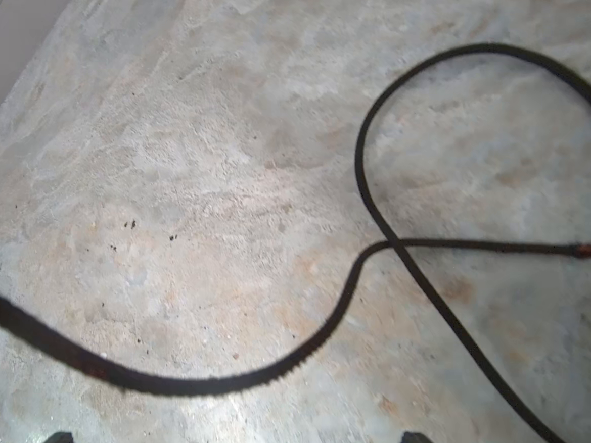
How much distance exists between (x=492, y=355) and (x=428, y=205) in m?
0.074

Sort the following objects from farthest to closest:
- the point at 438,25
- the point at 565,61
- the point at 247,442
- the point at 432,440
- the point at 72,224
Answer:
the point at 72,224 > the point at 438,25 > the point at 565,61 > the point at 247,442 > the point at 432,440

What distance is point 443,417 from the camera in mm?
164

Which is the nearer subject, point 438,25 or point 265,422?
point 265,422

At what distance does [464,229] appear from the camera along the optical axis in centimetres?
19.2

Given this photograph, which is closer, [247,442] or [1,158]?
[247,442]

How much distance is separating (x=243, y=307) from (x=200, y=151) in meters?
0.128

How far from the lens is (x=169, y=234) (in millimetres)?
254

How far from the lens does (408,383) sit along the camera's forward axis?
0.173 m

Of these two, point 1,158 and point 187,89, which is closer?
point 187,89

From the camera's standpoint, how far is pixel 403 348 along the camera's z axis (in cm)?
17.9

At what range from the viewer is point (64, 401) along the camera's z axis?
0.232 m

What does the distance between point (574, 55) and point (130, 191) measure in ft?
0.971

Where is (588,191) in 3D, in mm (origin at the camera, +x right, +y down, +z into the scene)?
(128, -11, 182)

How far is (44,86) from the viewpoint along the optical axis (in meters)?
0.401

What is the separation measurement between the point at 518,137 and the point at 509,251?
0.187 feet

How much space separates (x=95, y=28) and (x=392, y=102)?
37.3cm

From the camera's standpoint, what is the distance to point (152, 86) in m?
0.322

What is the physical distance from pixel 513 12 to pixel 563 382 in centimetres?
18.2

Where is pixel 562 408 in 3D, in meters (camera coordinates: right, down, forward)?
(0.107, 0.073, 0.155)

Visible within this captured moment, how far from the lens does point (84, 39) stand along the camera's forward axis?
0.398m

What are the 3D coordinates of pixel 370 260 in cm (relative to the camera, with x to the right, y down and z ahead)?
(4.0, 2.2, 20.0)

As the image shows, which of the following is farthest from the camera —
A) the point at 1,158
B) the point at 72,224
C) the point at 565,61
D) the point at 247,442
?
the point at 1,158
